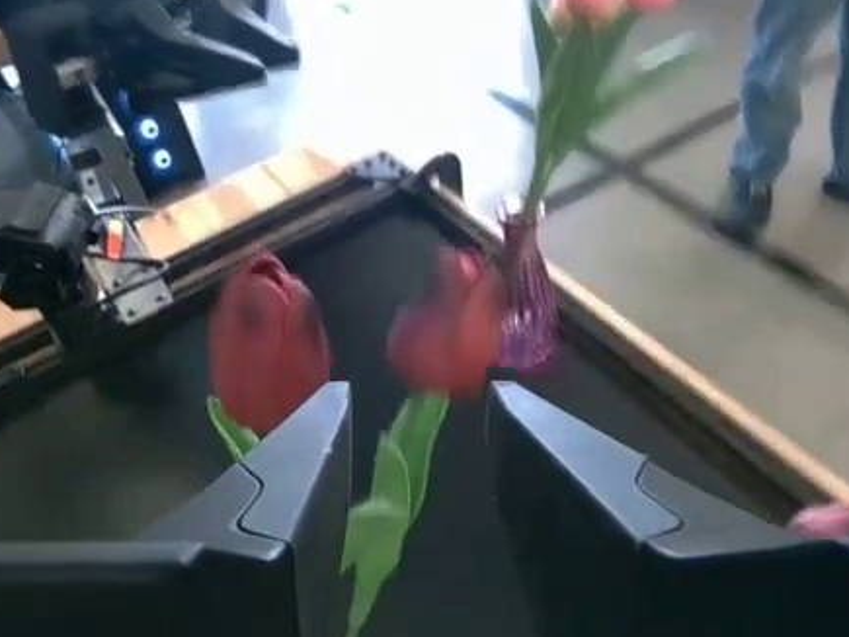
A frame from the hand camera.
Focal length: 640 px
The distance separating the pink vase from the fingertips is 42 cm.
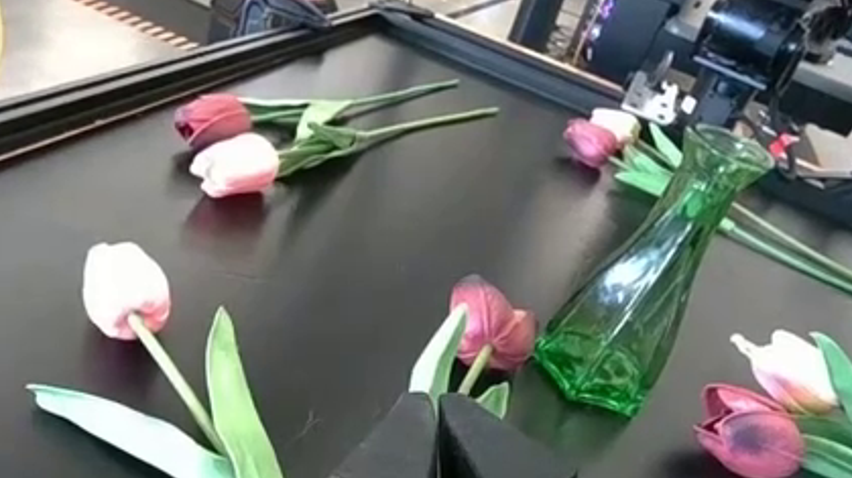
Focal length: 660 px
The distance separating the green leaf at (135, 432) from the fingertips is 15 cm.
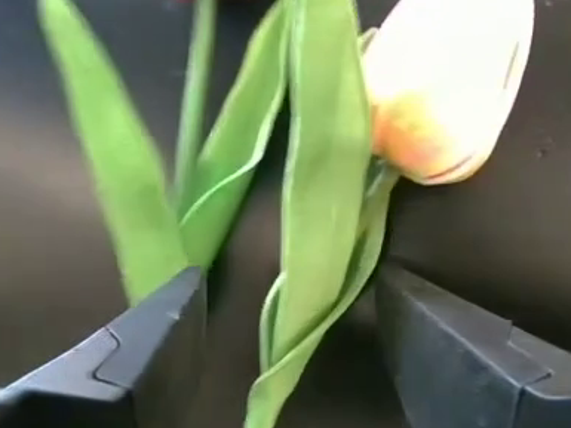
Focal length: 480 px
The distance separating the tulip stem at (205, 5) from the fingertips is 8 cm.
